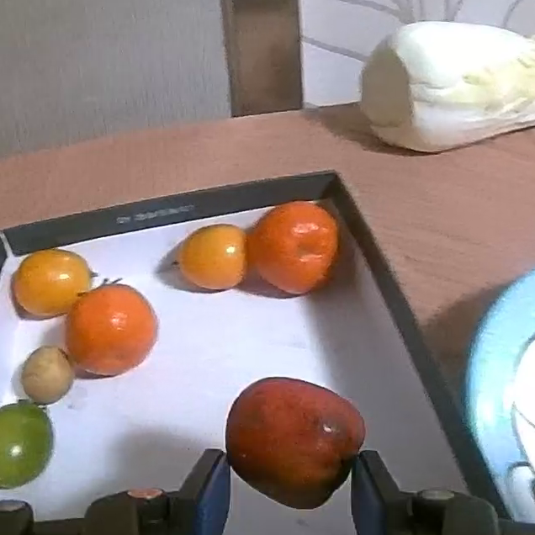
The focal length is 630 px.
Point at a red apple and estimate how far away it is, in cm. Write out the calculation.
Location: (294, 452)
Endpoints: (262, 494), (317, 385)
Span in the image = √((317 - 262)² + (494 - 385)²) = 122 px
Physical span ≈ 3.0 cm
Distance = focal length · physical span / span in the image = 630 · 3.0 / 122 = 15.5 cm
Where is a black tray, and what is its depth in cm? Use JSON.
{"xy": [381, 262], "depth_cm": 25.2}
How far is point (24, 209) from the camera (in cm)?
37.1
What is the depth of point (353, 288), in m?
0.276
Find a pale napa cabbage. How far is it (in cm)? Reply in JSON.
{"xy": [477, 86], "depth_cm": 35.8}
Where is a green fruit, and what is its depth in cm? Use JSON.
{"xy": [13, 443], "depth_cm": 21.1}
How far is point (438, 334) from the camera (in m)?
0.275
